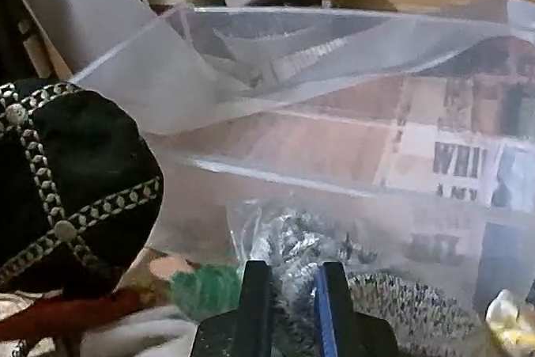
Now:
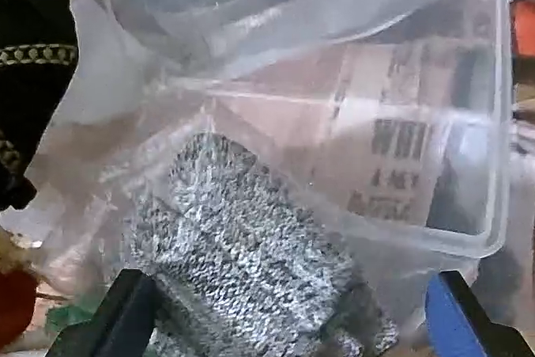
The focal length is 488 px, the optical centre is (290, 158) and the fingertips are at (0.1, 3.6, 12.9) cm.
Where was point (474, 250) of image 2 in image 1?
[527, 255]
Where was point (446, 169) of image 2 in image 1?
[499, 187]
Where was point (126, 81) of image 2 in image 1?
[197, 97]
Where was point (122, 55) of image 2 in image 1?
[194, 73]
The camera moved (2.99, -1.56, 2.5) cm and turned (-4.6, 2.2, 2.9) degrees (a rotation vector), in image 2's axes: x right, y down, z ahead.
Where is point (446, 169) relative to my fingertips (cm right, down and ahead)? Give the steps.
Same point in image 1: (499, 187)
Lens distortion: too large to triangulate
Depth by eye ≈ 23.5 cm
Right of the camera ≈ 7.8 cm
Down from the camera ≈ 0.6 cm
Offset = (right, down, depth) − fingertips = (7.8, 0.6, 23.5) − (0.1, 3.6, 12.9) = (7.7, -3.0, 10.6) cm
Between the fingers? no
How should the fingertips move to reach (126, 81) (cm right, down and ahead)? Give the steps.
Same point in image 1: (197, 97)
Lens distortion: too large to triangulate
Depth by eye ≈ 33.3 cm
Right of the camera ≈ -11.8 cm
Down from the camera ≈ -5.5 cm
Offset = (right, down, depth) − fingertips = (-11.8, -5.5, 33.3) − (0.1, 3.6, 12.9) = (-11.9, -9.1, 20.4) cm
Between the fingers? no
